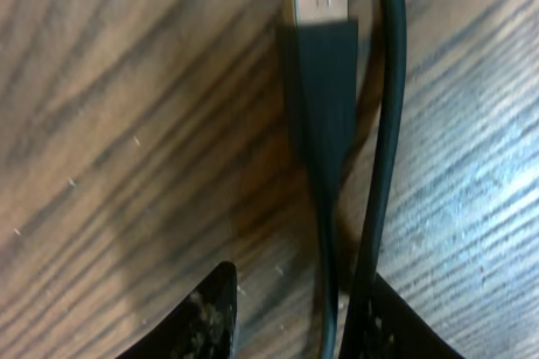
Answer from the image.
How far ahead of your fingertips is the black USB-A plug located at [316, 30], counting only the way the gripper faces? I need it in centimetres.
Answer:
0.6 cm.
Alignment to the black USB-A plug located at [316, 30], two components please: lateral and vertical.
A. right 0.4 cm, then down 6.0 cm B. right 0.4 cm, then up 6.0 cm
Answer:
B.
